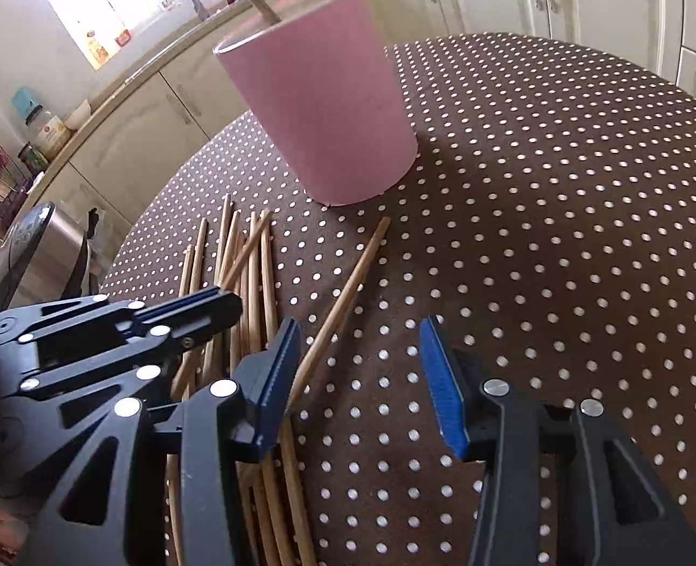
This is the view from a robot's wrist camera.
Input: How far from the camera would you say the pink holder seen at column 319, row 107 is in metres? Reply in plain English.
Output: The pink holder seen at column 319, row 107 sits 0.135 m from the camera.
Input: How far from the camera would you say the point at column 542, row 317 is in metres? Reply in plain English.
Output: The point at column 542, row 317 sits 0.117 m from the camera.
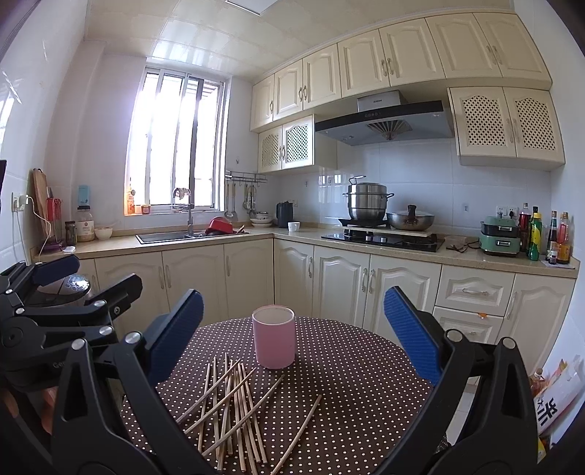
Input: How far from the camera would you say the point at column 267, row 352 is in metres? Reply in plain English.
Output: The point at column 267, row 352 sits 0.376 m from the camera.
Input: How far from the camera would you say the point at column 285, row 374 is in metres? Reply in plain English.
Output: The point at column 285, row 374 sits 0.361 m from the camera.
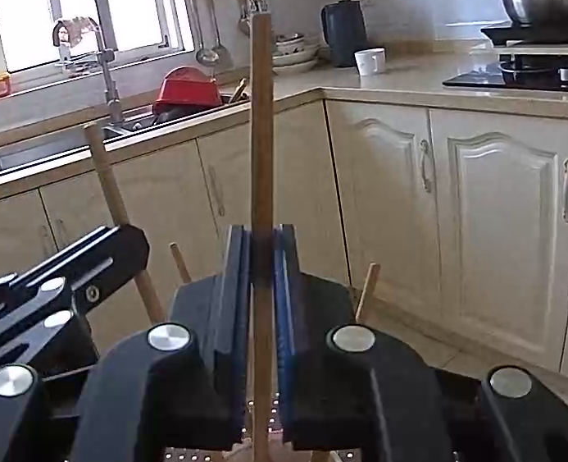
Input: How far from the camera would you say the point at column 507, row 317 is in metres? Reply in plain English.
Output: The point at column 507, row 317 sits 1.234 m from the camera.
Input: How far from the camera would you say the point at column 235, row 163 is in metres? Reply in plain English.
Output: The point at column 235, row 163 sits 1.373 m from the camera.
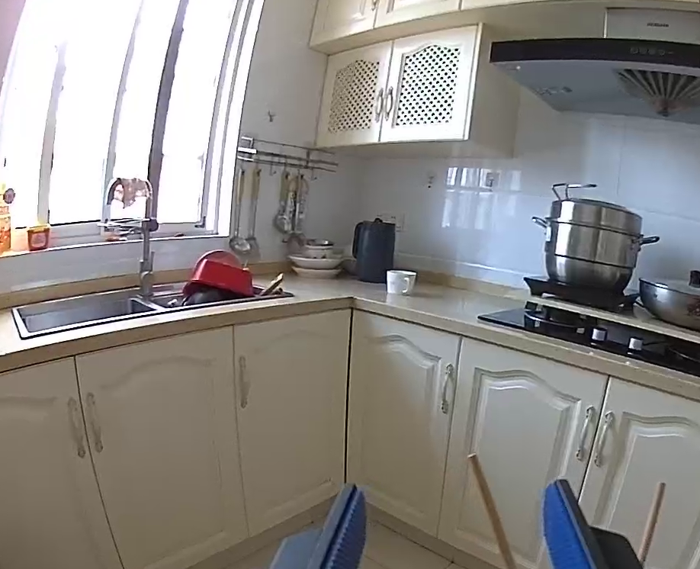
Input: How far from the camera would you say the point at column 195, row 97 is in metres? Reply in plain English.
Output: The point at column 195, row 97 sits 1.694 m from the camera.
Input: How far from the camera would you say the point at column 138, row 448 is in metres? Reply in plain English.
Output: The point at column 138, row 448 sits 1.004 m from the camera.
